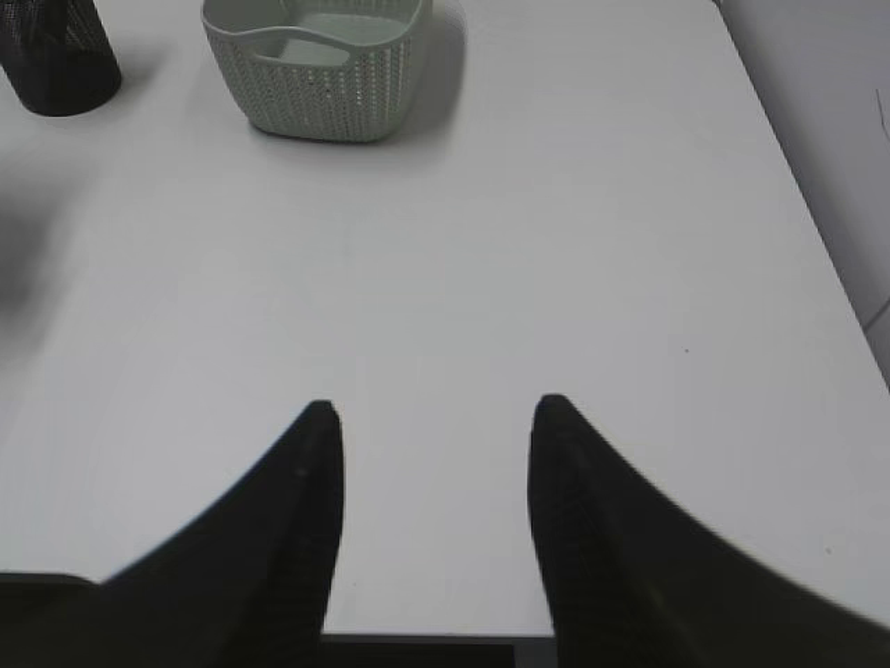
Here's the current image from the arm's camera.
> Along the approach direction, how far is the basket near (326, 70) past the fingertips?
37.6 cm
> Does the basket near (326, 70) appear on the left or right relative to the tool tip?
left
> which way in the cam pic up or down so the jaws face the basket near (326, 70)
up
